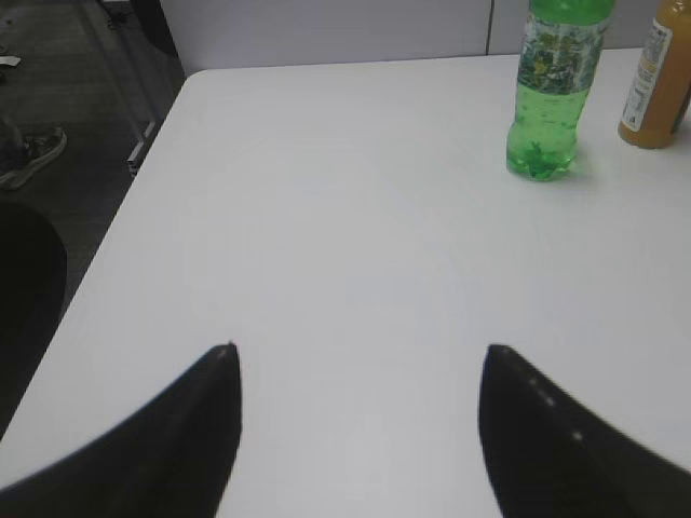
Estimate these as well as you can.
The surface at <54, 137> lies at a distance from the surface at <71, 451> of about 1.69 m.
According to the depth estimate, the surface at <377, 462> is 0.31 m from the camera.
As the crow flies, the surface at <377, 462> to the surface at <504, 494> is 0.21 m.
